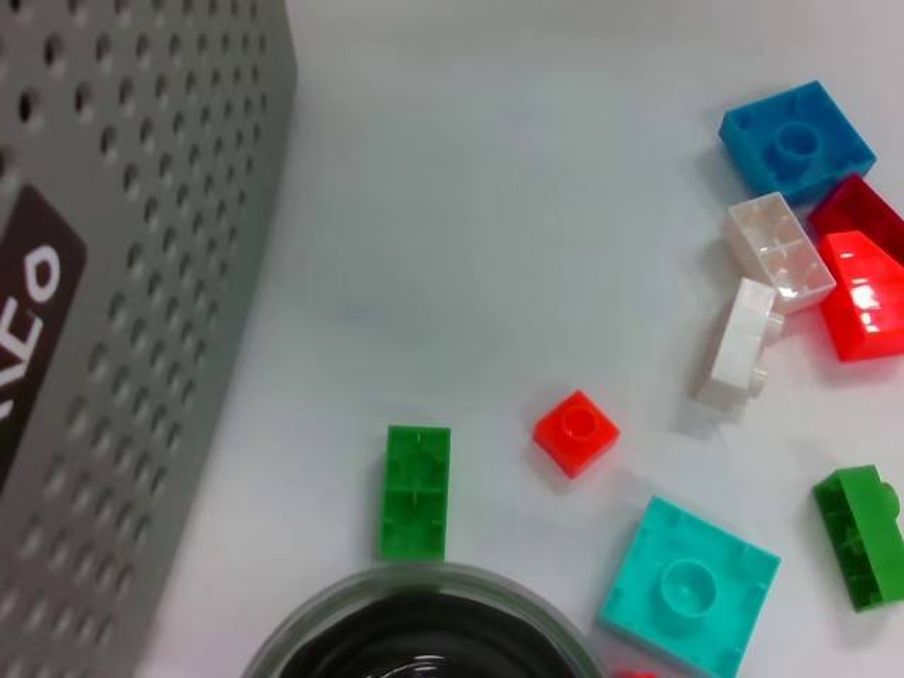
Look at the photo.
Operator: If I nudge the blue block @ (x=692, y=585) away from the green block @ (x=858, y=504), which way does it travel in the photo, right or left?
(A) left (B) right
Robot: A
Operator: If the items were numbered upward starting from the bottom of the picture, which of the blue block @ (x=692, y=585) or the red block @ (x=575, y=431) gets the larger number?
(A) the blue block (B) the red block
Robot: B
Operator: To drag a cursor across this photo from the green block @ (x=858, y=504) to the red block @ (x=575, y=431), which way would you move the mouse, left or right?
(A) right (B) left
Robot: B
